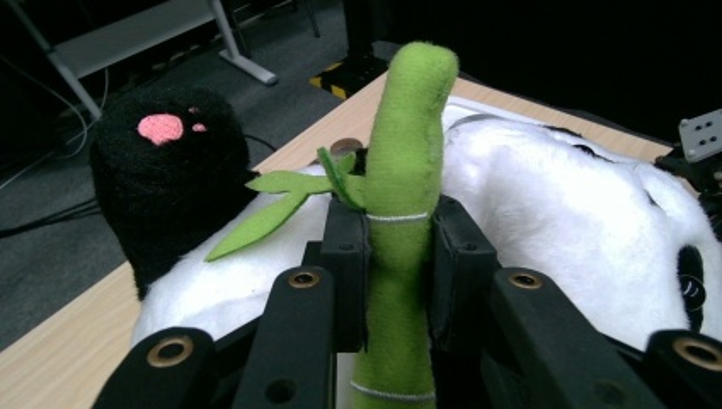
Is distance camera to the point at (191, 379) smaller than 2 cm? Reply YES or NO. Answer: NO
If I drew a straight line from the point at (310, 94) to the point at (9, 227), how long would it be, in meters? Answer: approx 1.330 m
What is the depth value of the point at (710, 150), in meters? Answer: Approximately 0.318 m.
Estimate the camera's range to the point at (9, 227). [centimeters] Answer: Its depth is about 140.3 cm.
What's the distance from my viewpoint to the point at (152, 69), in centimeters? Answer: It's about 211.5 cm away.
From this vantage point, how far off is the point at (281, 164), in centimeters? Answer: 54.5 cm or so.
